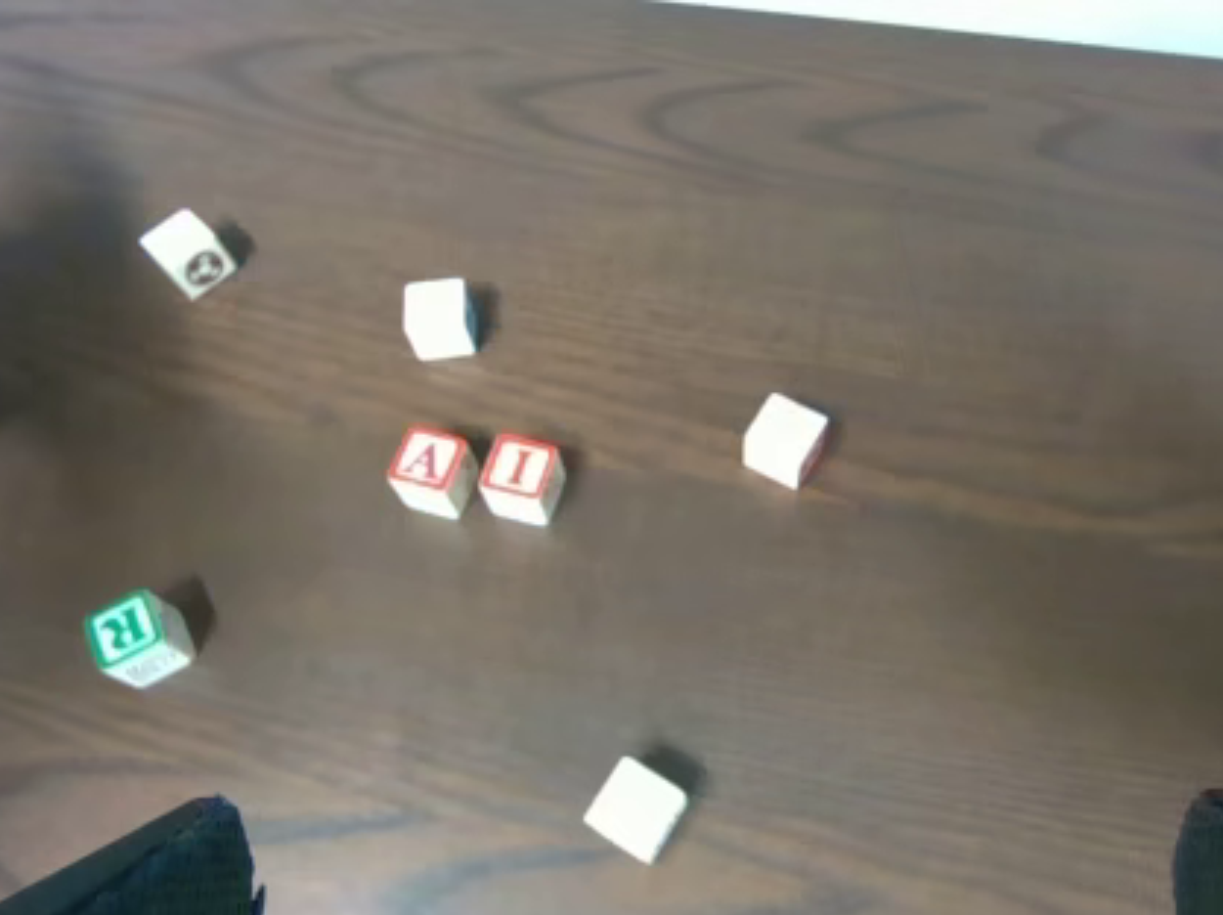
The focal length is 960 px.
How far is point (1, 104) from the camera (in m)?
0.607
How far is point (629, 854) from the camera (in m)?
0.406
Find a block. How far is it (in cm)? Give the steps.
Pixel: (637, 807)
Edge pixels: (617, 842), (659, 775)
Size in the image = √((659 − 617)² + (842 − 775)²) = 79 px
True size ≈ 3.1 cm
Distance from the camera = focal length × true size / size in the image = 960 × 3.1 / 79 = 37.7 cm
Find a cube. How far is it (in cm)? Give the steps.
Pixel: (142, 649)
Edge pixels: (120, 602), (158, 678)
Size in the image = √((158 − 120)² + (678 − 602)²) = 85 px
True size ≈ 3.9 cm
Distance from the camera = focal length × true size / size in the image = 960 × 3.9 / 85 = 44.0 cm
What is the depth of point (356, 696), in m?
0.438
